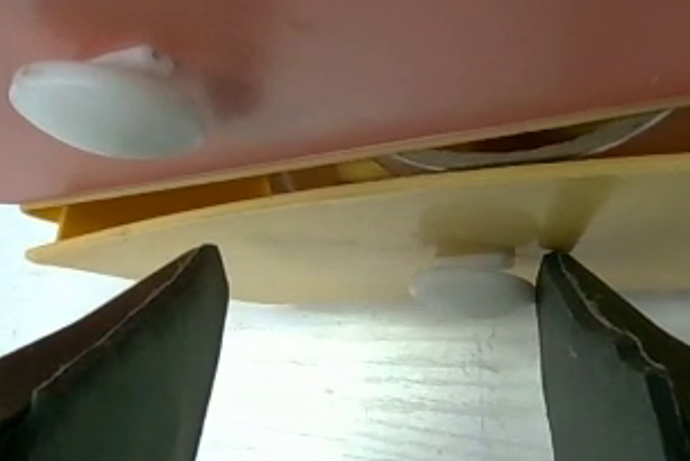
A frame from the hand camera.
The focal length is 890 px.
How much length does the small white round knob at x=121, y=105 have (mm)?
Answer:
19 millimetres.
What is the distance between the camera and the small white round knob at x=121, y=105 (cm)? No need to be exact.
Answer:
9 centimetres.
